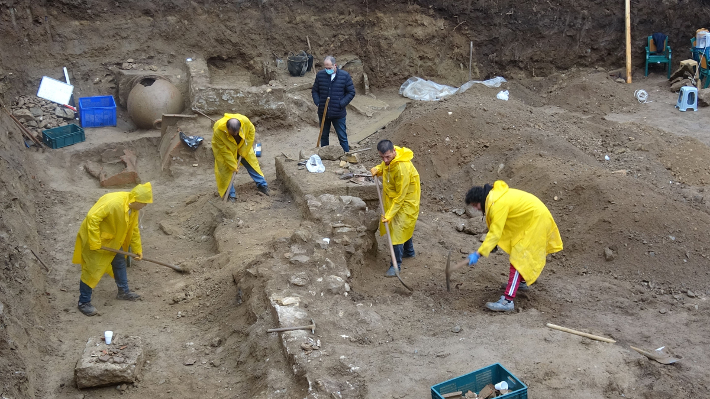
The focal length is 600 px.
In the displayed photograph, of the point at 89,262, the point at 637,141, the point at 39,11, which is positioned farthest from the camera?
the point at 39,11

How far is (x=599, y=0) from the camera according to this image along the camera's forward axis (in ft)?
47.5

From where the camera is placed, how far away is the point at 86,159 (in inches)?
422

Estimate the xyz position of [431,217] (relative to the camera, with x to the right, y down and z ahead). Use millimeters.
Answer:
(1133, 273, 8883)

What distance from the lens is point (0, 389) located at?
4.52m

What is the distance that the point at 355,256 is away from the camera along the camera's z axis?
22.0ft

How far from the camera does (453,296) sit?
20.7 feet

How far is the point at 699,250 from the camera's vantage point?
273 inches

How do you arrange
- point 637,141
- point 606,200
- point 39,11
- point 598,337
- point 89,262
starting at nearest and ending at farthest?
point 598,337
point 89,262
point 606,200
point 637,141
point 39,11

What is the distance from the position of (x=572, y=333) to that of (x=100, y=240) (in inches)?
183

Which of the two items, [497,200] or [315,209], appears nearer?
[497,200]

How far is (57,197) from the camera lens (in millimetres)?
9094

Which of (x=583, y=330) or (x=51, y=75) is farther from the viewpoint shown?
(x=51, y=75)

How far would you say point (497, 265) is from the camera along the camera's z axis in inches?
289

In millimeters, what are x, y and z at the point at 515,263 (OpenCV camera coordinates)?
(1543, 616, 5746)

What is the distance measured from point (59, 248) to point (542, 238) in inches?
236

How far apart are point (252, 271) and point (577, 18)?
12.0 metres

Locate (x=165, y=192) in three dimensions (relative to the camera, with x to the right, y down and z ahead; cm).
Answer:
(-306, -11, 961)

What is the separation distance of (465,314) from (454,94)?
21.5ft

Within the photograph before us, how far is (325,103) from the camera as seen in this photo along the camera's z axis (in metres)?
9.78

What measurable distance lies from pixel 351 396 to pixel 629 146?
25.2ft

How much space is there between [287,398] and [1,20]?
1102cm

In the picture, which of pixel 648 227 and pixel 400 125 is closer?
pixel 648 227
